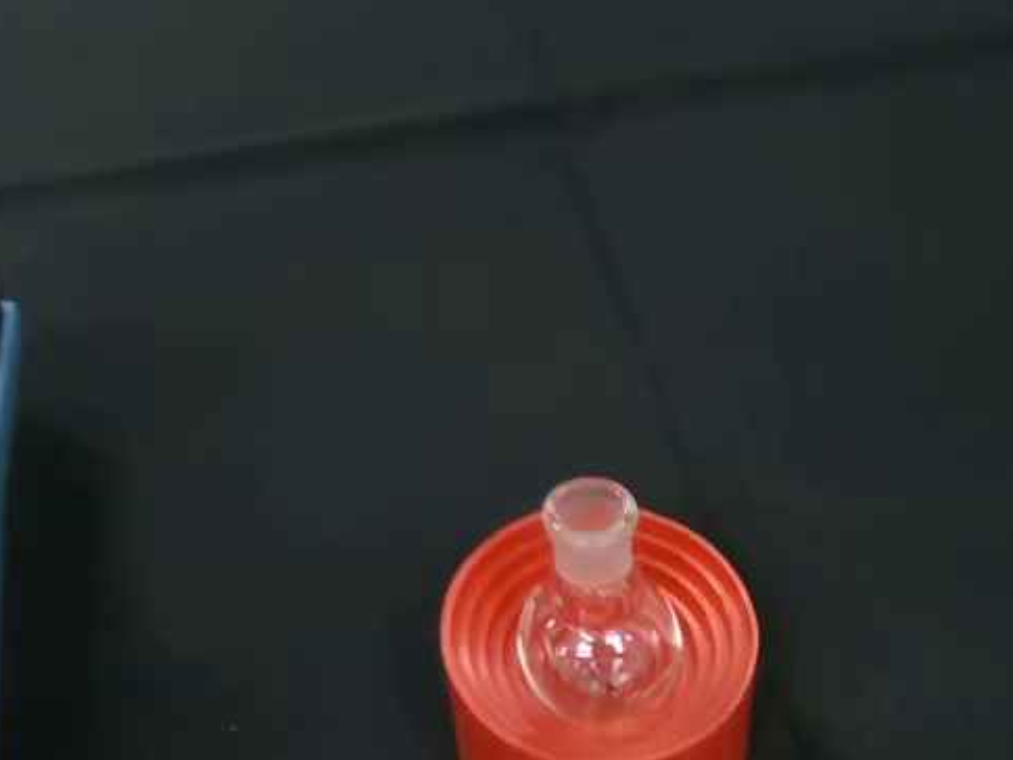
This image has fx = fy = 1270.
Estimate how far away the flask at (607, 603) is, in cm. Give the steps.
Real size ≈ 4.2 cm
Edge pixels: (536, 588), (677, 619)
Size in pixels = √((677 − 536)² + (619 − 588)²) = 144 px
Distance = focal length × real size / size in pixels = 1270 × 4.2 / 144 = 37.0 cm
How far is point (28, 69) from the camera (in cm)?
72.4
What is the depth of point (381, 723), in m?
0.42
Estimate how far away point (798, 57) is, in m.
0.68
